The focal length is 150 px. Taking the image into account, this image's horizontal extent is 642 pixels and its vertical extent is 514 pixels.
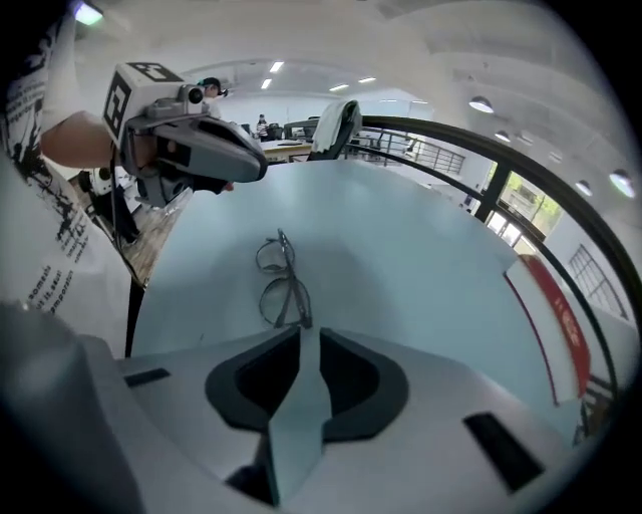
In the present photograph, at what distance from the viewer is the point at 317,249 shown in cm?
22.7

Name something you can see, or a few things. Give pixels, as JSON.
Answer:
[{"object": "glasses", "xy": [281, 280]}]

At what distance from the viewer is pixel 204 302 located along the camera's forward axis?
0.16 metres

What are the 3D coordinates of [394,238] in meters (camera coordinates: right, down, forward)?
(0.145, -0.030, 0.249)

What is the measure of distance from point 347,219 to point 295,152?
121.3 cm

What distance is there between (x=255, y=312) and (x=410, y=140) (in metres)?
5.83

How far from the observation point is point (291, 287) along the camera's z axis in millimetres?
177

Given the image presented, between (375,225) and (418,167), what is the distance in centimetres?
73.1

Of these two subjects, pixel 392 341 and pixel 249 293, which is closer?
pixel 392 341

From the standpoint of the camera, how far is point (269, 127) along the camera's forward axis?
11.150 ft

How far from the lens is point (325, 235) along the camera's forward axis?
0.823 feet

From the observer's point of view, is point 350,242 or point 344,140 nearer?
point 350,242

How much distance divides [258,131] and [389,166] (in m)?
3.95

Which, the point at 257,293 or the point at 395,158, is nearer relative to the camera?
the point at 257,293

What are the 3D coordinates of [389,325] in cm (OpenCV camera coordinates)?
(8.3, 7.6, 14.5)

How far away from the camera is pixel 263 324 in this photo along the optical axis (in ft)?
0.47

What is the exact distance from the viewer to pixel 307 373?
0.11 m

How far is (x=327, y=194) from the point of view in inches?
14.71
